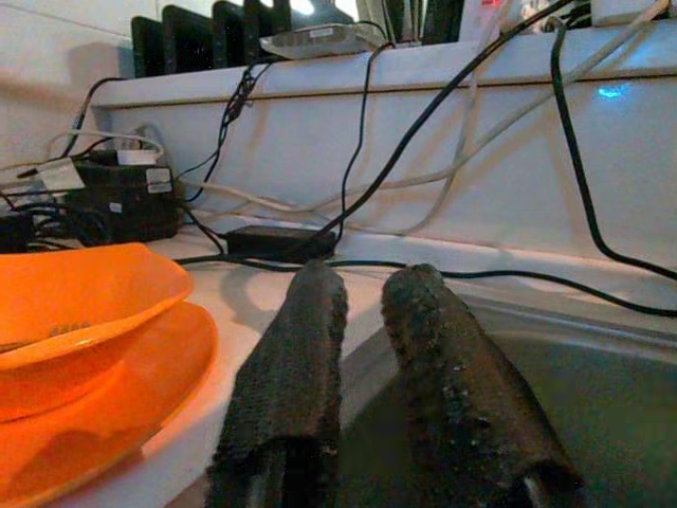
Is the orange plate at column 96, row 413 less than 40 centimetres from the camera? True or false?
true

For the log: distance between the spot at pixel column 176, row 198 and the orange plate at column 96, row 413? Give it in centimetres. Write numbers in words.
forty-five centimetres

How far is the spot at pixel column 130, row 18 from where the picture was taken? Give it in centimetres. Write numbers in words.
seventy-seven centimetres

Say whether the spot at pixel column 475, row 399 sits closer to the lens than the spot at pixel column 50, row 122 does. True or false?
true

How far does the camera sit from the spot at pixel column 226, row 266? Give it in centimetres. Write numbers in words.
fifty centimetres

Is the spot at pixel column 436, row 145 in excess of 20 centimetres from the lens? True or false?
true

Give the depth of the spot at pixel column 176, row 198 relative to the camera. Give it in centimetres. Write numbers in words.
sixty-three centimetres

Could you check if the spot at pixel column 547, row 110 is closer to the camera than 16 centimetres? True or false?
false

